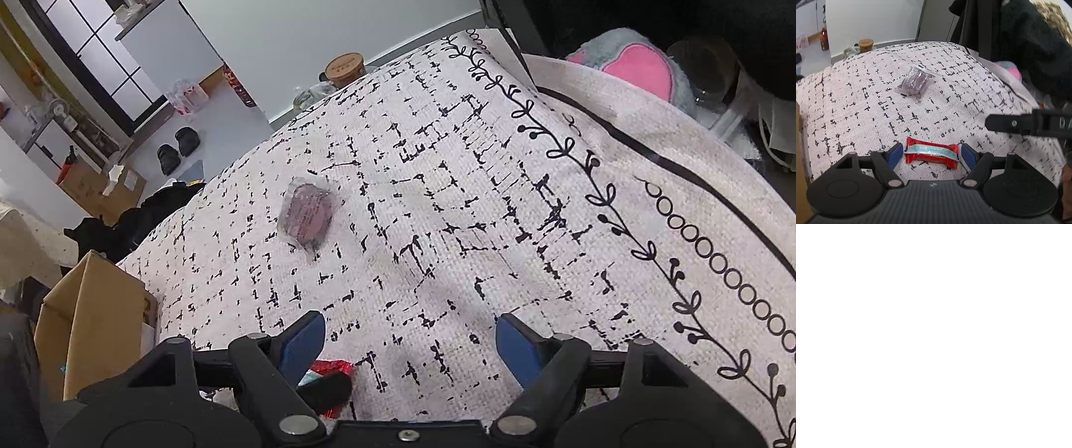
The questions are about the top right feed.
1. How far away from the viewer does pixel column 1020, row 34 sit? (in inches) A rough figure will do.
8 in
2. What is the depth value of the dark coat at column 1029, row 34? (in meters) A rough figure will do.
0.20 m
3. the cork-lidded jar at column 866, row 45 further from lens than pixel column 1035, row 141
yep
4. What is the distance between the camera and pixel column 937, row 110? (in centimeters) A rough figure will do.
20 cm
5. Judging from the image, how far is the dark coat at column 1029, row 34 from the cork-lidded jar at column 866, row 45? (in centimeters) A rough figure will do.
107 cm
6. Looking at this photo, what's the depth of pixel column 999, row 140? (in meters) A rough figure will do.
0.18 m
